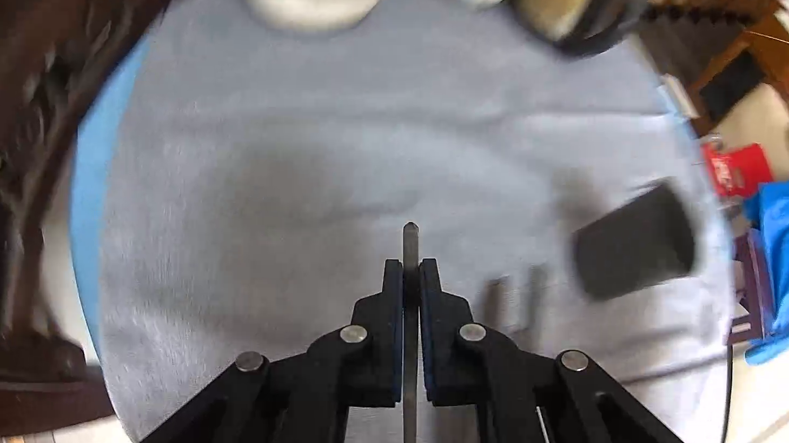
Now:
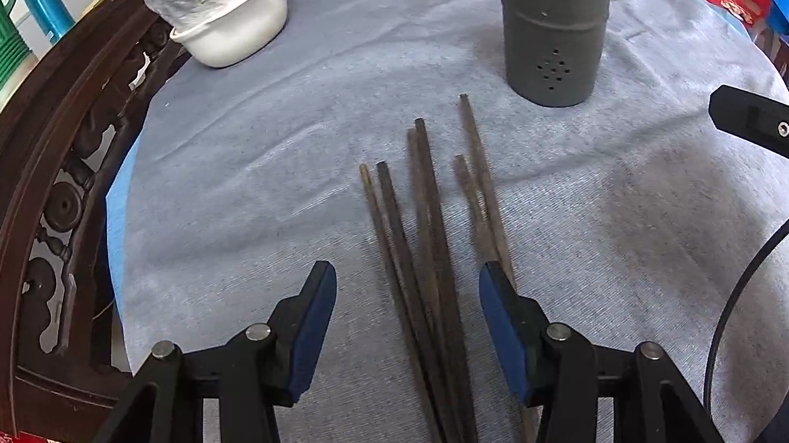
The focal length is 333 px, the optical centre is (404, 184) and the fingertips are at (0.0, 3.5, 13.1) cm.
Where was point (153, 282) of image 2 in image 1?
[150, 325]
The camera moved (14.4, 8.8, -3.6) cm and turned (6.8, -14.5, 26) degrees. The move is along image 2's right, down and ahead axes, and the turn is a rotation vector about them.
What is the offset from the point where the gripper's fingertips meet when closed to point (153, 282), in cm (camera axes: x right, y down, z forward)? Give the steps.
Match in image 1: (150, 325)
Lens distortion: too large to triangulate
Depth: about 21.3 cm
Right of the camera: about -21.3 cm
Down from the camera: about 8.3 cm
Offset = (right, down, depth) - fingertips = (-21.3, 8.3, 21.3) - (0.0, 3.5, 13.1) = (-21.3, 4.8, 8.2) cm
Between the fingers? no
